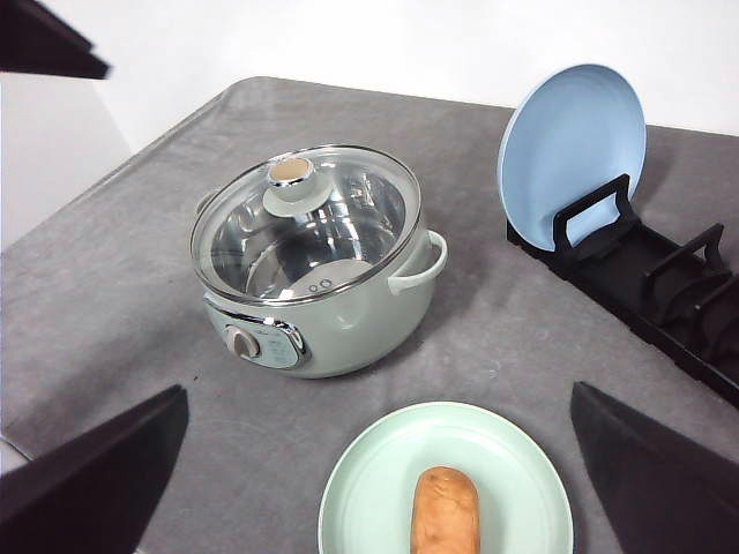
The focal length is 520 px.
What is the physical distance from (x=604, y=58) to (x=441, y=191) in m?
0.29

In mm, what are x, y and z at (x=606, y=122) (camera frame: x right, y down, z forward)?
(255, -172, 590)

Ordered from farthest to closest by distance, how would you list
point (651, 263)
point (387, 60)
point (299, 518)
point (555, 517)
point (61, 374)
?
point (387, 60) > point (61, 374) > point (651, 263) > point (299, 518) > point (555, 517)

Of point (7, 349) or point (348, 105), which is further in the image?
point (348, 105)

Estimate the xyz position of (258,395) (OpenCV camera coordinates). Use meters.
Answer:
(-0.129, 0.127, 0.555)

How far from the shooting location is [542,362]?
525 mm

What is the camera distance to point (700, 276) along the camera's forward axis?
54.2 cm

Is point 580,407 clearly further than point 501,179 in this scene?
No

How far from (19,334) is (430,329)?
1.774ft

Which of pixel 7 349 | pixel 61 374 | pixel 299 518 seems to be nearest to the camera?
pixel 299 518

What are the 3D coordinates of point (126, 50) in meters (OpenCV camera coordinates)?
(-0.641, -0.572, 1.331)

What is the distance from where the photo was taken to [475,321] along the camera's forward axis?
57.4cm

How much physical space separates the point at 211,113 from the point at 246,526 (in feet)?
2.69

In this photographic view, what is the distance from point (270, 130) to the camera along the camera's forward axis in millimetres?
951

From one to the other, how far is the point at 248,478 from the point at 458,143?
22.37 inches

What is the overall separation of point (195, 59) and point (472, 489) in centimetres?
115.4

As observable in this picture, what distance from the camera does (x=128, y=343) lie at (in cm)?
64.2

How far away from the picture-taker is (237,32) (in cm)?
108.6

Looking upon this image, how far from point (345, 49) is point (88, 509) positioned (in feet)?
3.26

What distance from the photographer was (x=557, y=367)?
518 mm

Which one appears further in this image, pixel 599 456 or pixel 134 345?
pixel 134 345

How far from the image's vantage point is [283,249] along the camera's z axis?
0.63 metres

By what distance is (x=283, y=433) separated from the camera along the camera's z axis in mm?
520
